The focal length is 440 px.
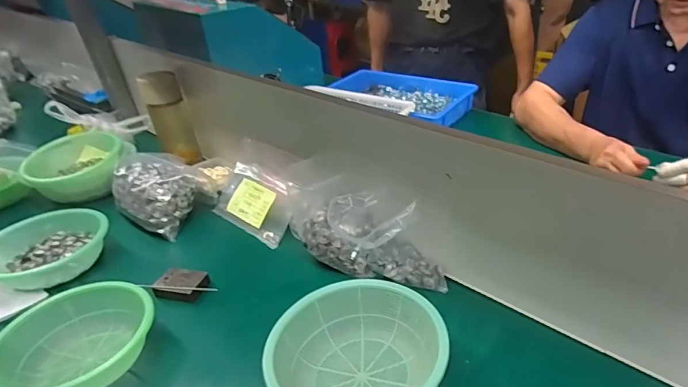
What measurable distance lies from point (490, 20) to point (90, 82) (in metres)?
1.19

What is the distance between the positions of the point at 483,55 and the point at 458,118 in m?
0.28

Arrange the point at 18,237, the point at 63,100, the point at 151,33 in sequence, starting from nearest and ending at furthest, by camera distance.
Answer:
the point at 18,237, the point at 151,33, the point at 63,100

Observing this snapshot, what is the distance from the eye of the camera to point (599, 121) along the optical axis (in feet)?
3.25

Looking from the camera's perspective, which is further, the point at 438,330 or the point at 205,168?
the point at 205,168

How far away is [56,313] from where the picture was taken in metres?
0.61

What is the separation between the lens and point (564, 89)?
3.397 ft

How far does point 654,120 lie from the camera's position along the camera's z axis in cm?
92.5

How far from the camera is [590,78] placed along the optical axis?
3.227ft

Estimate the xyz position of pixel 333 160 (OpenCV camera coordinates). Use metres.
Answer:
(-0.014, -0.055, 0.766)

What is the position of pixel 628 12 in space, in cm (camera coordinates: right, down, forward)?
(61.1, -38.9, 88.5)

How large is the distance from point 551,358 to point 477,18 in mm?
986

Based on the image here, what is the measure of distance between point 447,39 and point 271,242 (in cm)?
79.5

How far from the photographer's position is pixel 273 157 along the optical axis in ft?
2.85

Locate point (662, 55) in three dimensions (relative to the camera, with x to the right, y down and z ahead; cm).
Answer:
(68.2, -29.7, 86.7)

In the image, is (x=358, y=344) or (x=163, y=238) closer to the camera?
(x=358, y=344)

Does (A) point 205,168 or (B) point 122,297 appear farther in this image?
(A) point 205,168

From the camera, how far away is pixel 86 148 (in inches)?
40.15

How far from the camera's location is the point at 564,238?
0.68 m

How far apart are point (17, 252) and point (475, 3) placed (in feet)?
3.67

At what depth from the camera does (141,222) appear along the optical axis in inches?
31.59

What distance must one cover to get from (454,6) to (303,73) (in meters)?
0.44

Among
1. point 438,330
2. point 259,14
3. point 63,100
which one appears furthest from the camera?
point 63,100
